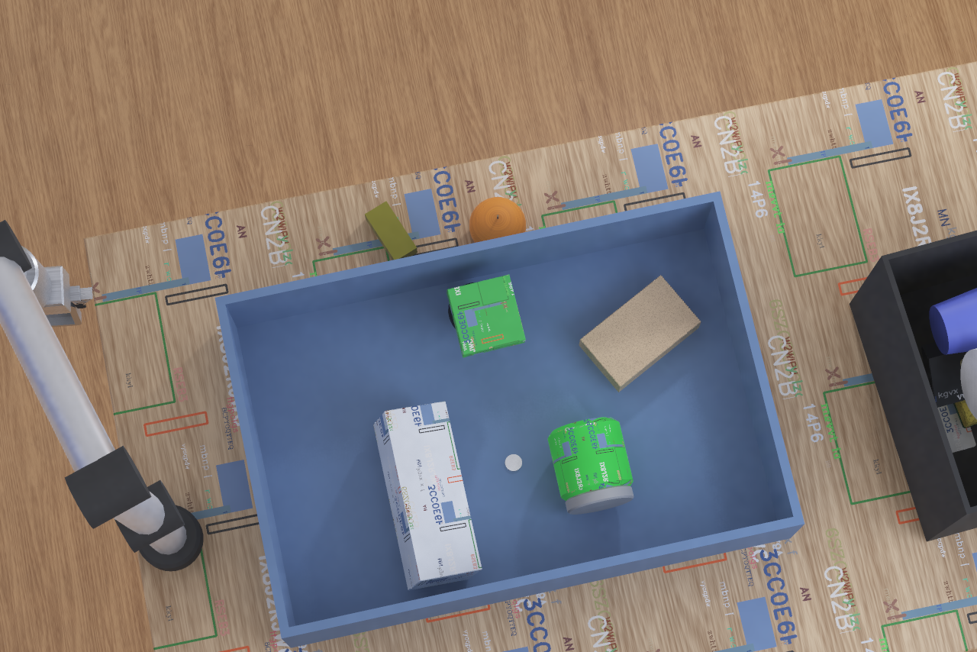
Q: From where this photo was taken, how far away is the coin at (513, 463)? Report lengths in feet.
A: Depth: 8.4 feet.
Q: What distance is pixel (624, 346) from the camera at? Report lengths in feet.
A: Around 8.4 feet.
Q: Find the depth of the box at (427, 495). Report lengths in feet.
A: 8.1 feet or so.
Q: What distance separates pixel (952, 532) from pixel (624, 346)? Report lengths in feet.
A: It's about 1.4 feet.
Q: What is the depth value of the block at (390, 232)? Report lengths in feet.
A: Depth: 8.6 feet.
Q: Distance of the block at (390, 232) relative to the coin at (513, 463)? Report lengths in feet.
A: It comes to 1.0 feet.
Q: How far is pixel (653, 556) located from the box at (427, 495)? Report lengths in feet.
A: Best guess: 0.9 feet.
